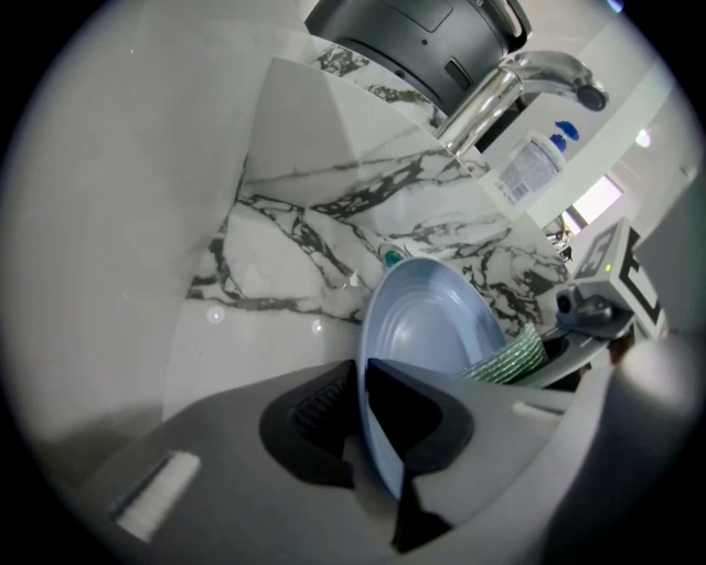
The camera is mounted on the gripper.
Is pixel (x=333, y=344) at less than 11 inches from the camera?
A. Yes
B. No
A
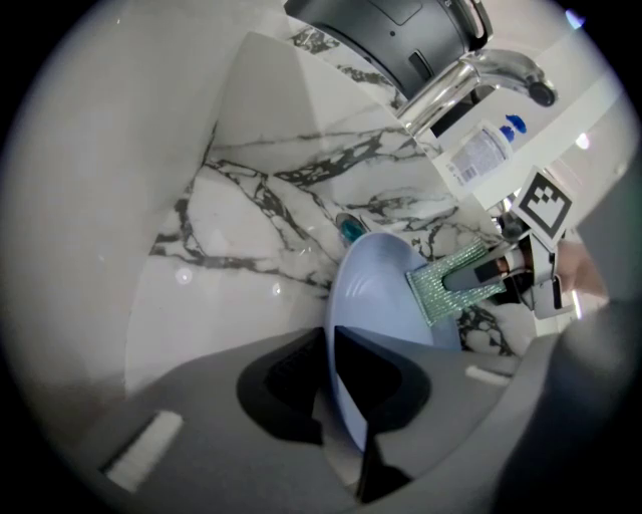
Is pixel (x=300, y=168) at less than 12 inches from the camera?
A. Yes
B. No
A
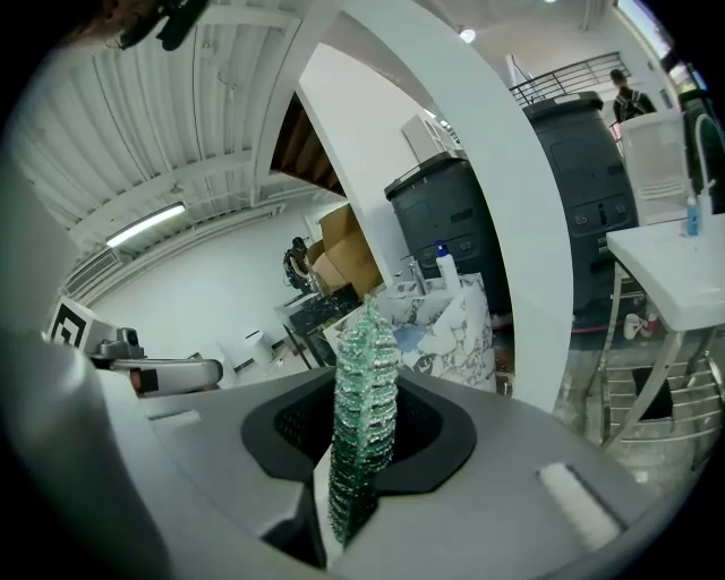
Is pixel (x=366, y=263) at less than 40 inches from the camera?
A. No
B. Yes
A
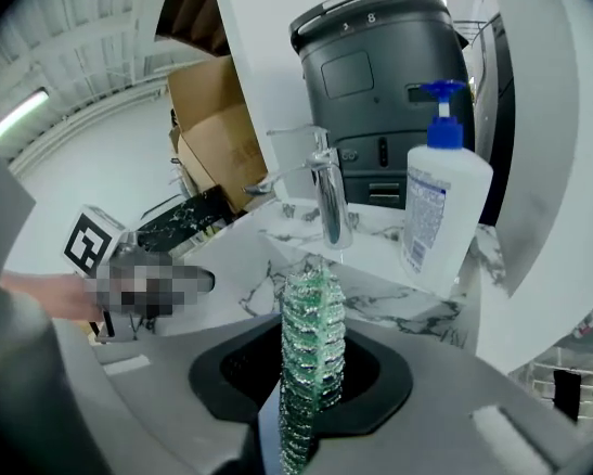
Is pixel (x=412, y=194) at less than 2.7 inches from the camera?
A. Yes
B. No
B
